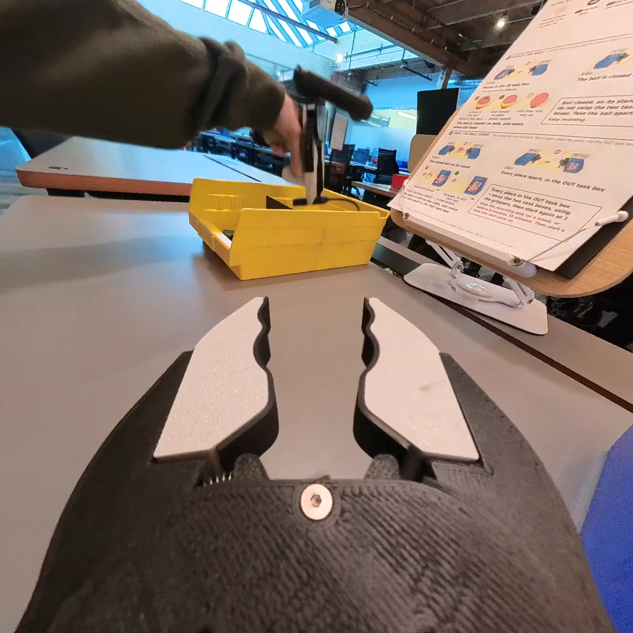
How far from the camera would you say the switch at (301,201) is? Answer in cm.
Approximately 48.8 cm.
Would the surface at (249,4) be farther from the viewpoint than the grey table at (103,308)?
yes
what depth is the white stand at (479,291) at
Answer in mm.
463 mm from the camera.
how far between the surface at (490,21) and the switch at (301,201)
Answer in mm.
approx 7523 mm
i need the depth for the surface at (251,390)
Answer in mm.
77 mm.
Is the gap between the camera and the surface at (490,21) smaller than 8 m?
yes
